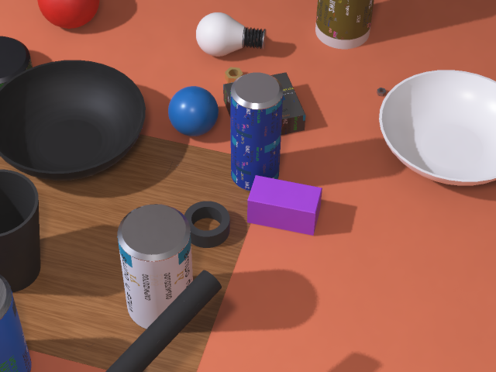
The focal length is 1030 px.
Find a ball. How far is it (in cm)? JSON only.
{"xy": [193, 111], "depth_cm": 112.9}
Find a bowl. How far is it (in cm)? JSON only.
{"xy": [443, 125], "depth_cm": 118.1}
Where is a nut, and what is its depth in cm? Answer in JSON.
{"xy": [232, 73], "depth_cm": 123.5}
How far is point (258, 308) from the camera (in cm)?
101.8
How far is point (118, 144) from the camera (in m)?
1.147
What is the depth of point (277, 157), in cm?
109.2
